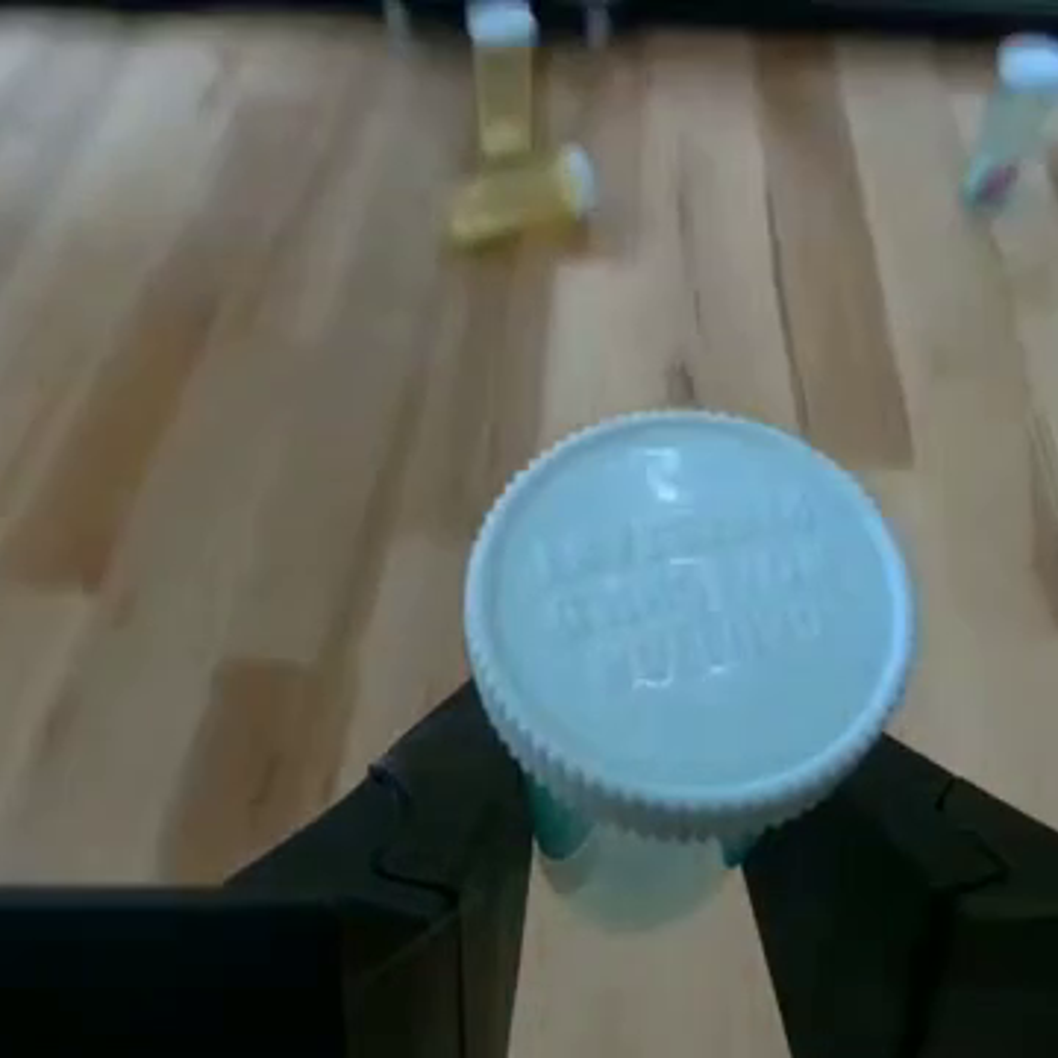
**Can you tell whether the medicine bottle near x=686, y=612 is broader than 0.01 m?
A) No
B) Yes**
B

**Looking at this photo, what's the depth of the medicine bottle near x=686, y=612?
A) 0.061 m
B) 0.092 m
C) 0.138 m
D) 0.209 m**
A

